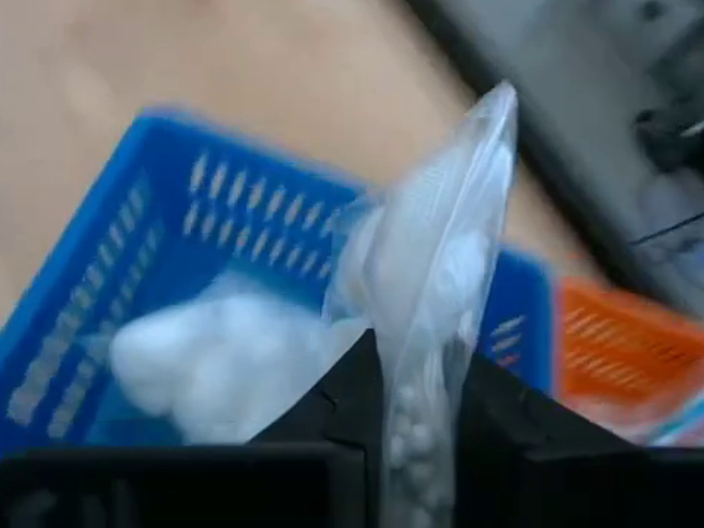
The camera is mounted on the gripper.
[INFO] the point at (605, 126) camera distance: 178.5 cm
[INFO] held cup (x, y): Held cup not visible
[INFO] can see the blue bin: True
